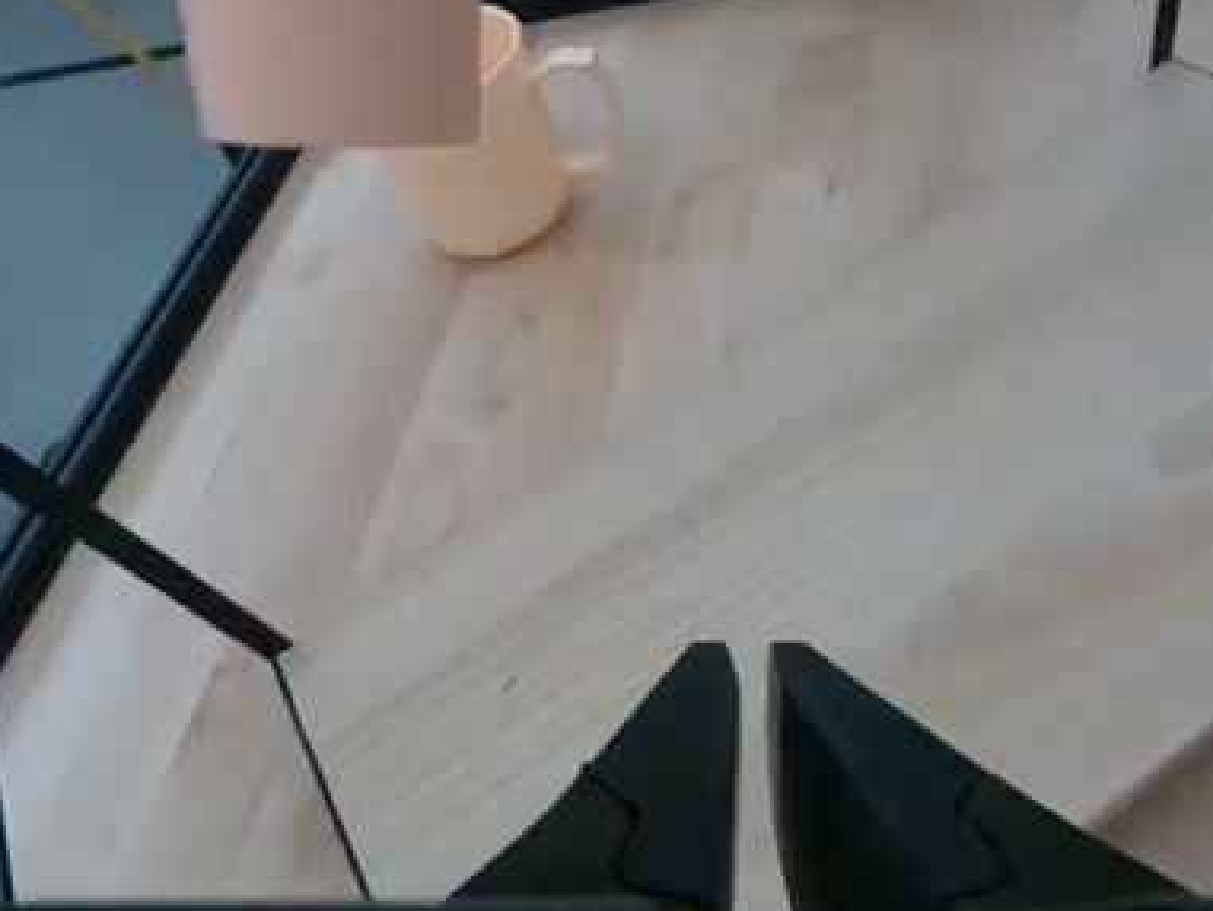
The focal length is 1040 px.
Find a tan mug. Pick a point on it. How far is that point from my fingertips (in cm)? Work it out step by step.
Where the fingertips would meet: pixel (753, 696), depth ≈ 11.0 cm
Tan mug: pixel (491, 186), depth ≈ 47.7 cm
Forward = object depth − fingertip depth = 47.7 − 11.0 = 36.7 cm
Right of the fingertips ≈ -8.7 cm
Down from the fingertips ≈ -17.2 cm
Straight-line distance = √(forward² + right² + down²) = √(36.7² + (-8.7)² + (-17.2)²) = 41.5 cm
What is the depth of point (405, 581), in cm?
35.2
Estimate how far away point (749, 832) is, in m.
0.267
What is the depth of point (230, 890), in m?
0.350
